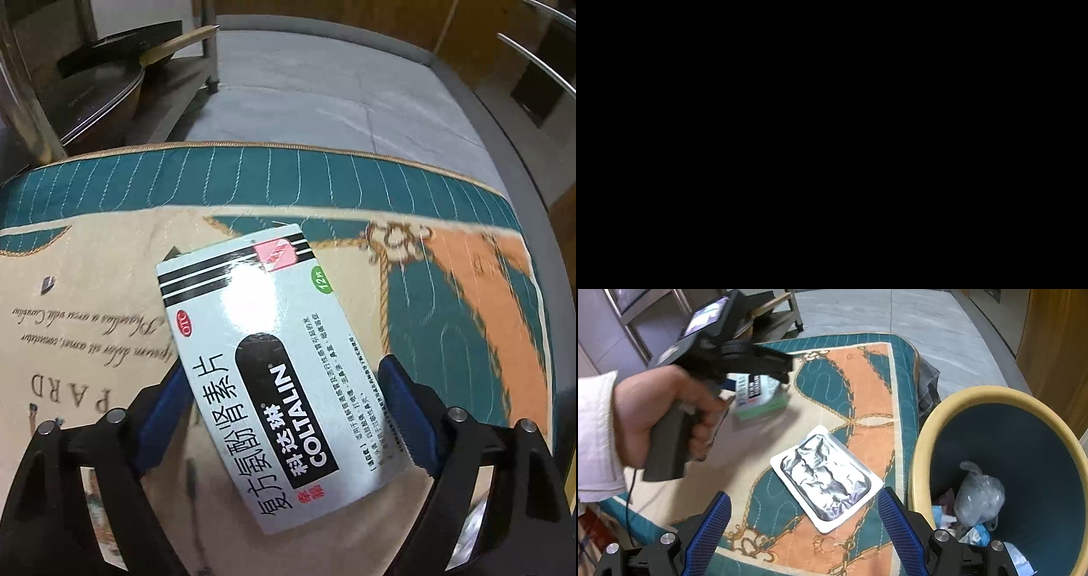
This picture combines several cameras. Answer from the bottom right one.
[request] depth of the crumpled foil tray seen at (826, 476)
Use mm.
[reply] ~193 millimeters
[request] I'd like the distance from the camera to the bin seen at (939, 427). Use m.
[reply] ~0.172 meters
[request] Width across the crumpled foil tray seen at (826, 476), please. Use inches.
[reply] ~2.6 inches
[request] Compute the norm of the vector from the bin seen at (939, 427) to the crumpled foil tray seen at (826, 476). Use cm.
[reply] ~11.3 centimeters
